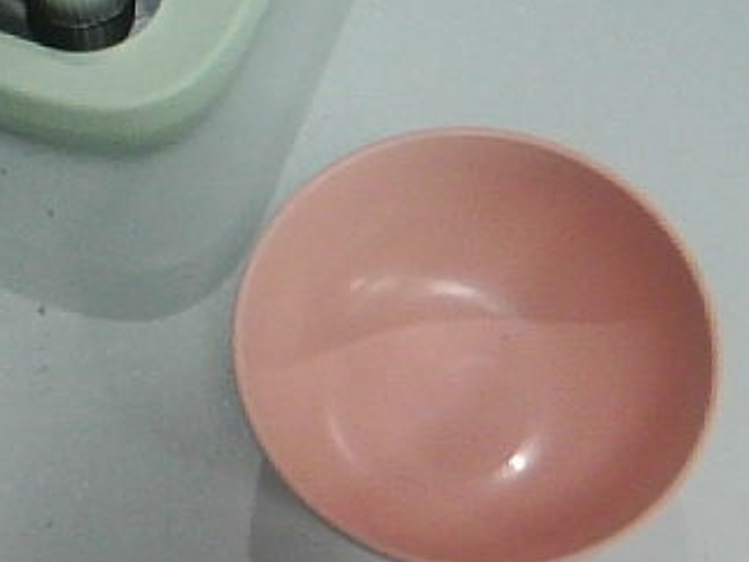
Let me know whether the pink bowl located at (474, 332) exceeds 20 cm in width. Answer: No
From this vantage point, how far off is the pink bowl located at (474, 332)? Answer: It's about 0.366 m away.
